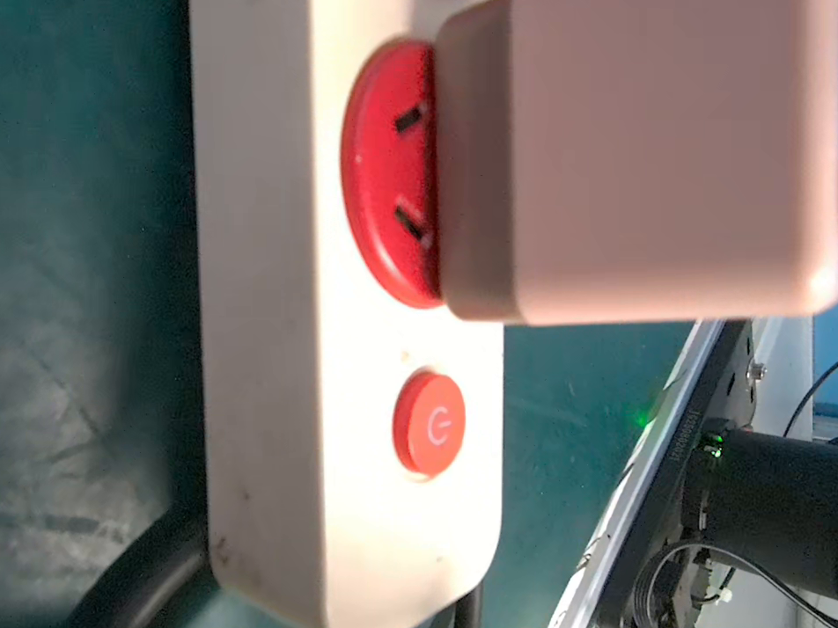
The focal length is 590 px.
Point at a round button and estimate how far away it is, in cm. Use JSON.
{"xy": [432, 405], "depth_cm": 9.0}
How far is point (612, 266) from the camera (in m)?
0.069
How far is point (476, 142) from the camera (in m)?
0.078
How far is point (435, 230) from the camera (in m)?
0.084
